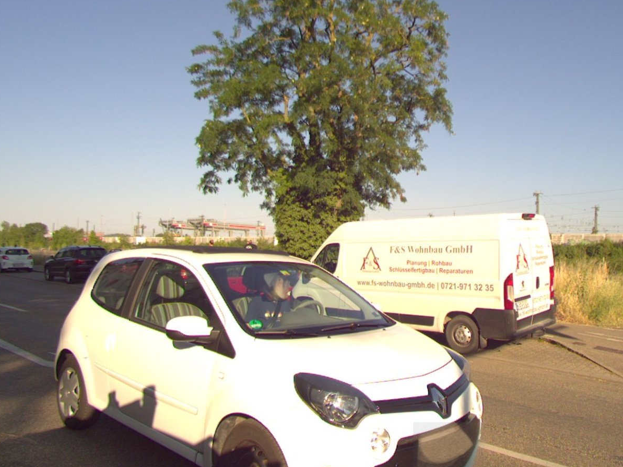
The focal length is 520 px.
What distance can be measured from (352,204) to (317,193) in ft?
5.58

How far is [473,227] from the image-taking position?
891cm

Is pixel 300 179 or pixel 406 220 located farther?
pixel 300 179

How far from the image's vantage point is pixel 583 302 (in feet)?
40.1

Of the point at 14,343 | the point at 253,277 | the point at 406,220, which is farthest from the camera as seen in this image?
the point at 406,220

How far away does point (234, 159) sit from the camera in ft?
74.6

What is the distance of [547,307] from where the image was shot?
30.9 feet

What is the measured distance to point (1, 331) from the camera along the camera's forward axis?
9.67 metres

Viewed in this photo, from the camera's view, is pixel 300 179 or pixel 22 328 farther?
pixel 300 179

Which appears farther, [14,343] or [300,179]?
[300,179]

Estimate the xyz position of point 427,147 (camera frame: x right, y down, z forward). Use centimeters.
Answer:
(556, -400, 2451)

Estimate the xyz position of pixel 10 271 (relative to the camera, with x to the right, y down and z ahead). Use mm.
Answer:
(-17585, 2140, 32691)

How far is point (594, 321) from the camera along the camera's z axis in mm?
11906

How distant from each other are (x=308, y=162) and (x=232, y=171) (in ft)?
13.1

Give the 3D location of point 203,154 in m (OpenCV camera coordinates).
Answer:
(-4.50, -3.29, 22.66)

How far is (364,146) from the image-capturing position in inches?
797

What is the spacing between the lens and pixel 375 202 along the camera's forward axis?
74.4 ft

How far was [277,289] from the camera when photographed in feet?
14.0

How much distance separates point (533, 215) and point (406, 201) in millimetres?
12878

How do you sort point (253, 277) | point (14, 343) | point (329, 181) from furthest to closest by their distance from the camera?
point (329, 181) → point (14, 343) → point (253, 277)

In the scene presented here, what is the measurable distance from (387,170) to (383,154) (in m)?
0.67

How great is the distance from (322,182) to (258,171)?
449cm

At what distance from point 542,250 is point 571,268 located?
4842 millimetres
